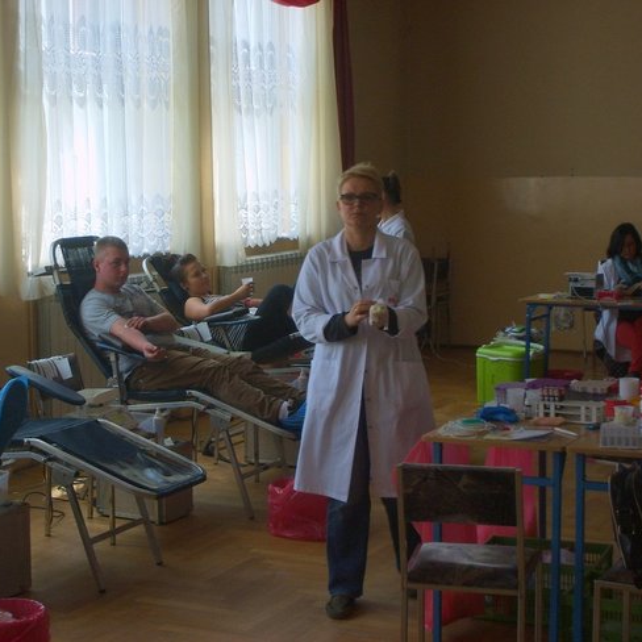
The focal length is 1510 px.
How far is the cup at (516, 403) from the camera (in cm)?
569.5
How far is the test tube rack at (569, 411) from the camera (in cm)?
556.0
